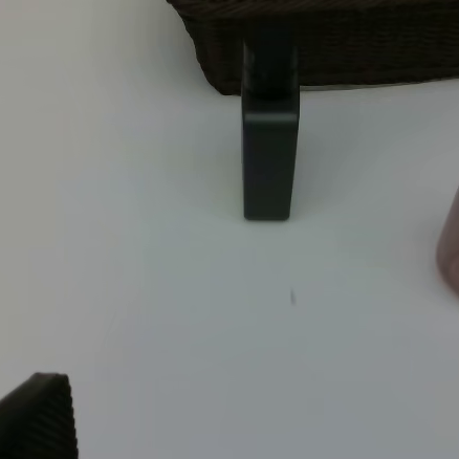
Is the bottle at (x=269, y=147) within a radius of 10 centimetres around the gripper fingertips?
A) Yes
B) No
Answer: B)
